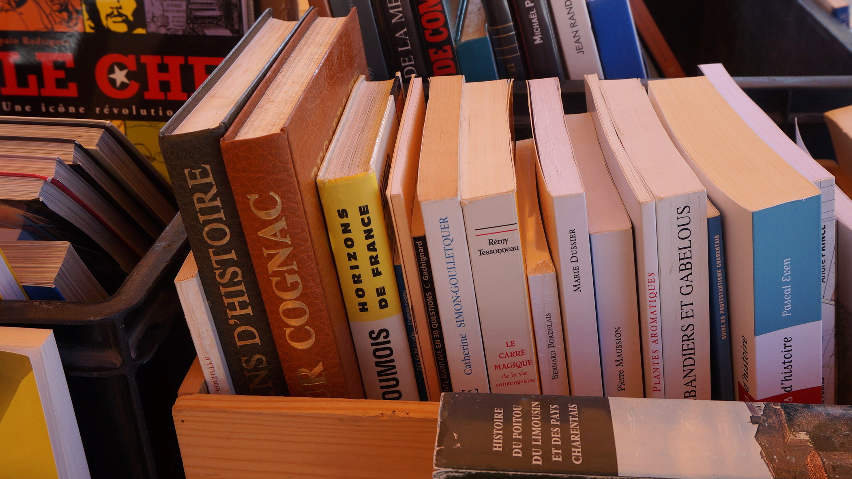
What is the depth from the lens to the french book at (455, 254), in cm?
58.6
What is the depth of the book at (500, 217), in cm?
58.0
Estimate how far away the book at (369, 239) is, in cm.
57.9
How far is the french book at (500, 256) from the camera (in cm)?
58.0
